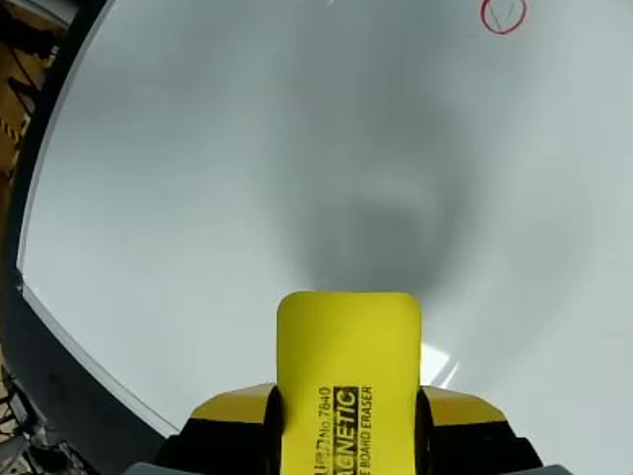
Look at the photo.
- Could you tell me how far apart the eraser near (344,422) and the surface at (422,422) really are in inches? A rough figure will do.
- about 1 inch
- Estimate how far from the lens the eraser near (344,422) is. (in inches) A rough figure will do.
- about 3 inches
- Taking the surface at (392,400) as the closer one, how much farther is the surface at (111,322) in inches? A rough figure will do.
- about 5 inches
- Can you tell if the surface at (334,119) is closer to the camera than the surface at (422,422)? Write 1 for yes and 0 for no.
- 0
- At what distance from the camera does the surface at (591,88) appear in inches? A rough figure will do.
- about 5 inches
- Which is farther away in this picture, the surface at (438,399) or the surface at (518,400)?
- the surface at (518,400)
